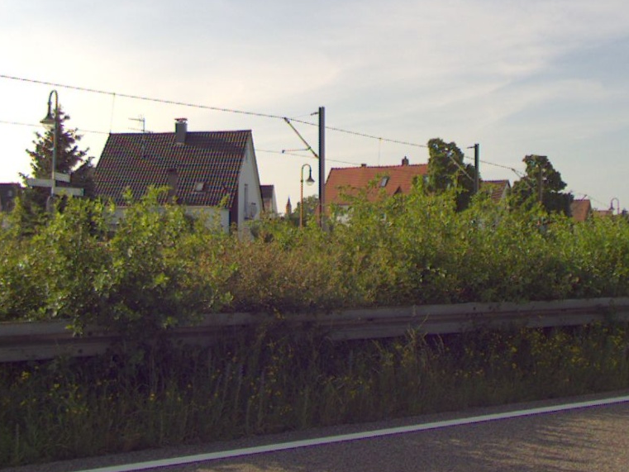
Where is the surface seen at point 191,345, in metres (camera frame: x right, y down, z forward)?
(-0.96, 0.81, 6.23)

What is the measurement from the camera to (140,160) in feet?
167

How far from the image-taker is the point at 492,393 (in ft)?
24.4

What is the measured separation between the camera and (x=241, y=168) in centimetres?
5232

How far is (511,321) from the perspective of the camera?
27.6 feet

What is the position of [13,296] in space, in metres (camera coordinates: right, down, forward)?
(-2.30, 0.44, 6.07)

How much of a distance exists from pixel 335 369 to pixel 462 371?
4.64 ft

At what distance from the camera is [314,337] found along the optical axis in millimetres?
7206

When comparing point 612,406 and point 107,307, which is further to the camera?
point 612,406

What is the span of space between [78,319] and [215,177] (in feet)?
143

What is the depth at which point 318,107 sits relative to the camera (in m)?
32.9

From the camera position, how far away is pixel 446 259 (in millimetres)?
8439

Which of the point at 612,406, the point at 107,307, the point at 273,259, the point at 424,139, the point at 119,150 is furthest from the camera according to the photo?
the point at 424,139

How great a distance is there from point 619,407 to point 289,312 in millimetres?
2848

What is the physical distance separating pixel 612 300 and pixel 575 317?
3.80 feet

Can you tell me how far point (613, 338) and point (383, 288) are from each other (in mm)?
2635

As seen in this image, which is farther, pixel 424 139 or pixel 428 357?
pixel 424 139

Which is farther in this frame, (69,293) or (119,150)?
(119,150)

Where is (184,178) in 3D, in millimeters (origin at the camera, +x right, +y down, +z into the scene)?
(-8018, -3370, 49228)

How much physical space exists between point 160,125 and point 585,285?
46.4 meters

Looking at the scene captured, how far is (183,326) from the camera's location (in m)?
6.42

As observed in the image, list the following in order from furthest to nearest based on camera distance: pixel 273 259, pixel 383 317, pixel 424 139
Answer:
pixel 424 139 > pixel 273 259 > pixel 383 317

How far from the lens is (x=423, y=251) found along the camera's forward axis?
8.28 m
